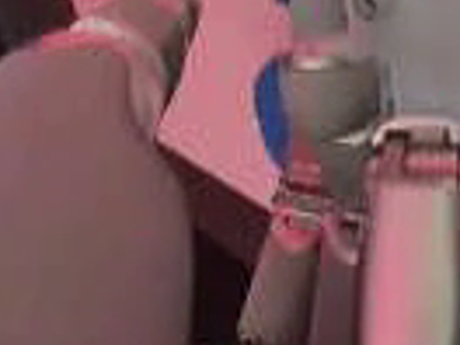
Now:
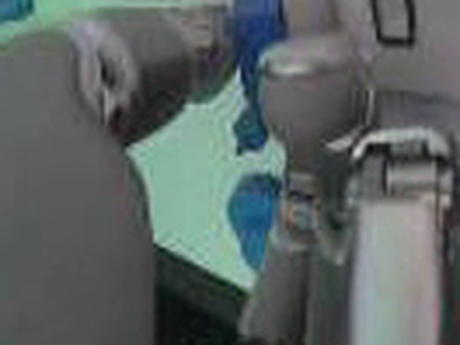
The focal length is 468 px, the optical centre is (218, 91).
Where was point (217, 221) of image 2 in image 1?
[245, 113]
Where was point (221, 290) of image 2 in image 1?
[241, 212]
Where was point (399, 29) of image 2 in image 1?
out of view
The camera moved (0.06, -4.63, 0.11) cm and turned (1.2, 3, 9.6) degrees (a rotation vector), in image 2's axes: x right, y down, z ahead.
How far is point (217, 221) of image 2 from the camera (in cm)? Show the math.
Match in image 1: (245, 113)
Lens distortion: too large to triangulate
Depth by eye ≈ 27.0 cm
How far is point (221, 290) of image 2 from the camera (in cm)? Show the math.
Match in image 1: (241, 212)
Lens distortion: too large to triangulate
Depth by eye ≈ 34.5 cm
